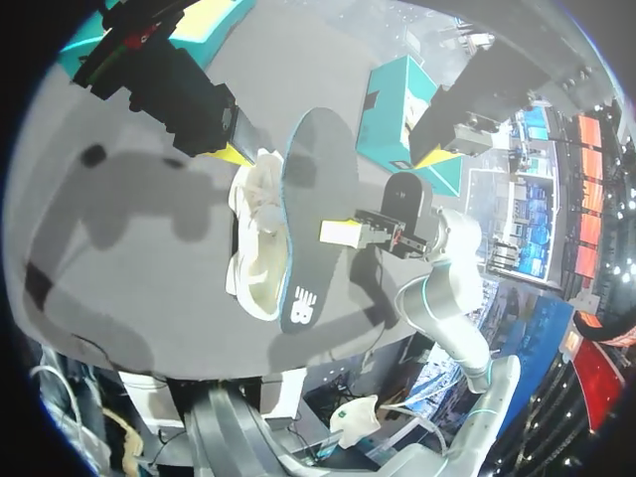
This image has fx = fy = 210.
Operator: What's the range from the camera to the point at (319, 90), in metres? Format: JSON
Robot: {"estimate_m": 0.401}
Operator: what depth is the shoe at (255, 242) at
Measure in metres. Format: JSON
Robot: {"estimate_m": 0.284}
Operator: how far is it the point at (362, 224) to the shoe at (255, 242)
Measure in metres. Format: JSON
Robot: {"estimate_m": 0.152}
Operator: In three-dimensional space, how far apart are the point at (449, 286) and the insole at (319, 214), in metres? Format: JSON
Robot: {"estimate_m": 0.272}
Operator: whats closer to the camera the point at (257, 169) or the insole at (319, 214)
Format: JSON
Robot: {"estimate": "insole at (319, 214)"}
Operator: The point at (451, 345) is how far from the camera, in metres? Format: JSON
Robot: {"estimate_m": 0.367}
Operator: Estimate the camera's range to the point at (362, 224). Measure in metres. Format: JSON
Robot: {"estimate_m": 0.218}
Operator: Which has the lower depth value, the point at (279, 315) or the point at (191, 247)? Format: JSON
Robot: {"estimate": "point at (279, 315)"}
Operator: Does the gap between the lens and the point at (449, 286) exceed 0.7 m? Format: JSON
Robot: {"estimate": false}
